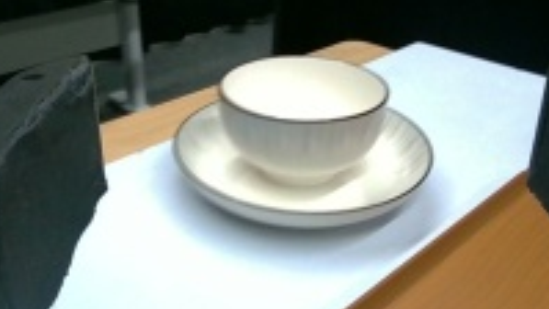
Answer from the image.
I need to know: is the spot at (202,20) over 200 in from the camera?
No

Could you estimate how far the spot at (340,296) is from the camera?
13.2 in

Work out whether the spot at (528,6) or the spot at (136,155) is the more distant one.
The spot at (528,6)

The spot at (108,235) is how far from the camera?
14.9 in

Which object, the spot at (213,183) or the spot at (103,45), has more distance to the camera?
The spot at (103,45)

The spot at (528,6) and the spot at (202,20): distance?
77.1 in

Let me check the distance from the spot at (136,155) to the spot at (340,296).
8.3 in

